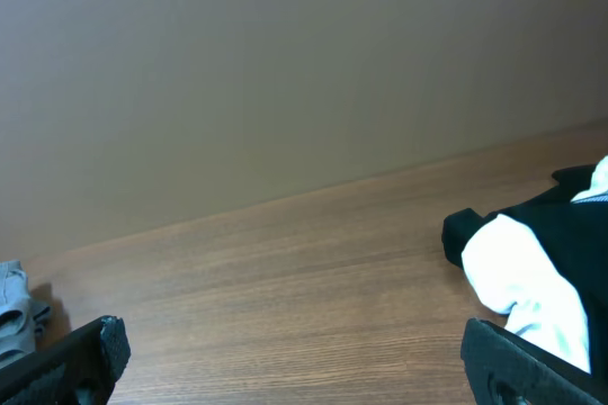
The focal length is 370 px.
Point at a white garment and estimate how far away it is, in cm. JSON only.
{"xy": [521, 288], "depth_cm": 28.3}
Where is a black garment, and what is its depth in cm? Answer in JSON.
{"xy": [597, 236], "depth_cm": 32.0}
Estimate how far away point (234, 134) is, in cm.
60.5
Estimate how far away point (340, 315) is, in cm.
35.9
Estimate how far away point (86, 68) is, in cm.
57.3
